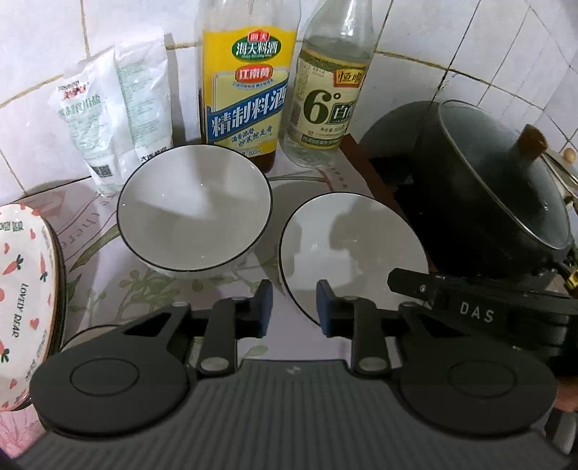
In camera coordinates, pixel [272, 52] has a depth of 177 mm.
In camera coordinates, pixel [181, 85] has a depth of 223 mm.
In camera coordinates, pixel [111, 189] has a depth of 228 mm.
